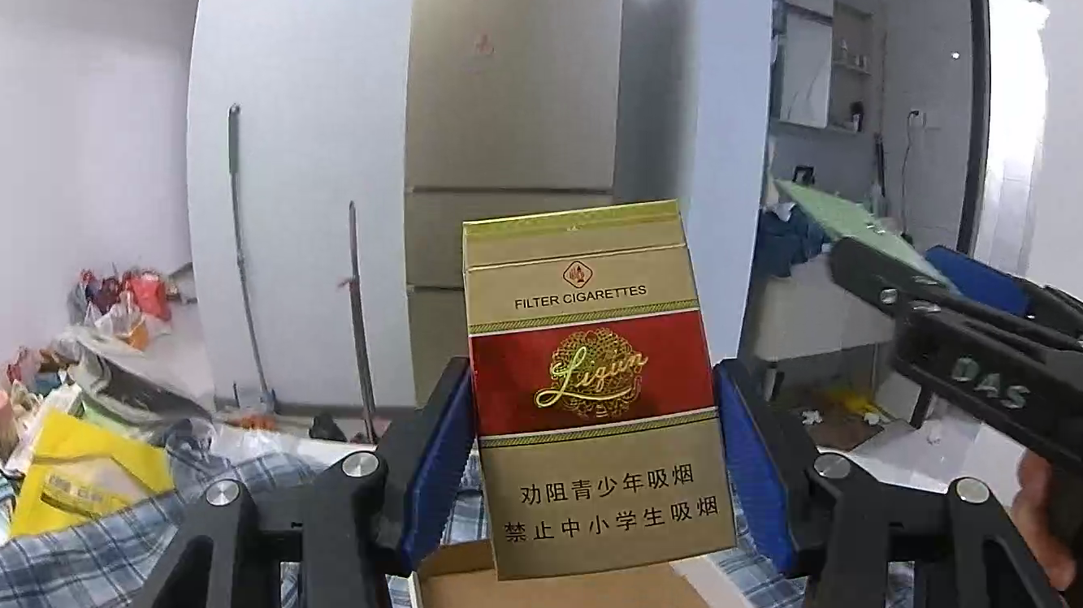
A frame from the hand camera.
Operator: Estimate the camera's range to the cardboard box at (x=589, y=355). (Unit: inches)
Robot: 4 inches
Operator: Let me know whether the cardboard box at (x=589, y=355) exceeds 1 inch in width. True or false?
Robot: true
